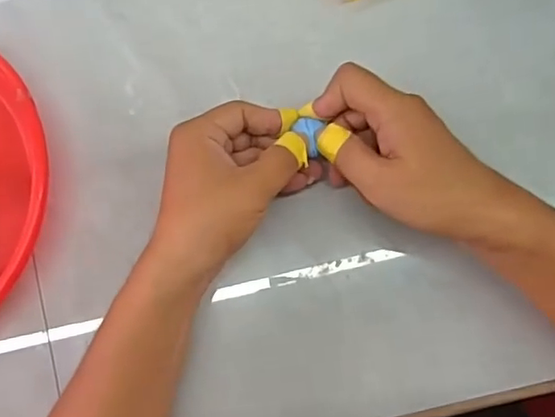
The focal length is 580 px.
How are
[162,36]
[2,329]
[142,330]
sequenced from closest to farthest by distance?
[142,330], [2,329], [162,36]

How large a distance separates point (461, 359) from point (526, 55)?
23.0 centimetres

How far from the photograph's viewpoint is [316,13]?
0.448 m

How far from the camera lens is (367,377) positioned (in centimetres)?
41.8

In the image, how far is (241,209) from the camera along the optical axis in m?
0.355

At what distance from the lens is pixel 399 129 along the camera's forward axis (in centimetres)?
35.3

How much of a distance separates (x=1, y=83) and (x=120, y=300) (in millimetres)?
192

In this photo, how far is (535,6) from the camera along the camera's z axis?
44.4cm

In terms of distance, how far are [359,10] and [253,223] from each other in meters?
0.193

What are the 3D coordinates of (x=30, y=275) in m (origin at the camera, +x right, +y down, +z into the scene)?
(-0.184, 0.050, 0.414)

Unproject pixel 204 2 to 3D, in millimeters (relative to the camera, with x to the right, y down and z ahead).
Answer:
(-58, -160, 452)

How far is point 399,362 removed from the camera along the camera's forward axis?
0.418m

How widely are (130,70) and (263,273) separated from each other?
18.7cm

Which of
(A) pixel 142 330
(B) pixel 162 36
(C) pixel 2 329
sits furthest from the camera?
(B) pixel 162 36

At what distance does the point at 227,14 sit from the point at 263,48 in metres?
0.039

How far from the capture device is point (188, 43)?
1.470 feet

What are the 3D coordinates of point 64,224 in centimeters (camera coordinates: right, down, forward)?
(-16.0, 1.2, 42.2)

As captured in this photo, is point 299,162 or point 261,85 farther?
point 261,85

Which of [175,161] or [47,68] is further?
[47,68]

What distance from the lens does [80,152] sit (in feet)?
1.404

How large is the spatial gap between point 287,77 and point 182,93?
8.1 cm

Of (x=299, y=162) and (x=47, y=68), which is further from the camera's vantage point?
(x=47, y=68)

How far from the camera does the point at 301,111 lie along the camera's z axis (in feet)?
1.307
